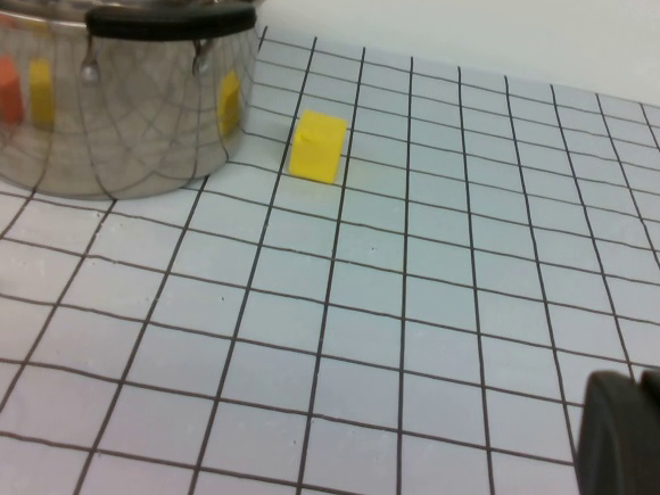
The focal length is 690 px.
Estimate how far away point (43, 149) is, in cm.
47.4
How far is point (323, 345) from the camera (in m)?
0.454
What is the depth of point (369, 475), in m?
0.391
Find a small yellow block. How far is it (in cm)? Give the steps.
Location: (318, 145)
Endpoints: (309, 179), (324, 114)
Apparent size = √((324 - 309)² + (179 - 114)²) = 67 px
True size ≈ 5.6 cm
Distance = focal length · true size / apparent size = 690 · 5.6 / 67 = 57.7 cm
